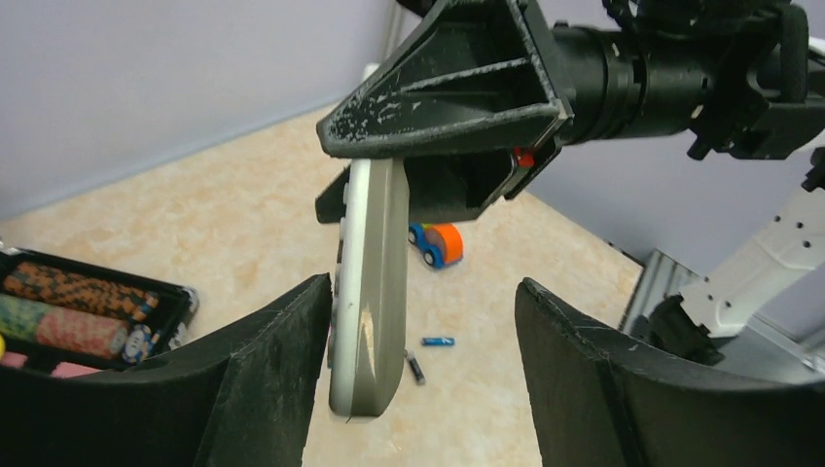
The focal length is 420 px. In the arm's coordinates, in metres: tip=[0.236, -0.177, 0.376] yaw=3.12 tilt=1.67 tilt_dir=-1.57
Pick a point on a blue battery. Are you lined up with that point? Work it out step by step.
Blue battery: at (428, 341)
Spot straight below the gripper: below the image
Error right in the image ≈ 0.101 m
Error up in the image ≈ 0.209 m
Image right, in the arm's axes = (cos(yaw), sin(yaw)) = (cos(3.12), sin(3.12)) = (-1.000, 0.022)
Image up, in the arm's axes = (-sin(yaw), cos(yaw)) = (-0.022, -1.000)
Move = error right × image right + error up × image up = 0.101 × (-1.000, 0.022) + 0.209 × (-0.022, -1.000) = (-0.106, -0.207) m
Target = tip + move = (0.236, -0.177) + (-0.106, -0.207) = (0.130, -0.384) m
Length of the move = √((-0.106)² + (-0.207)²) = 0.233 m
Lined up (within 0.02 m)? 0.233 ≥ 0.02, so no
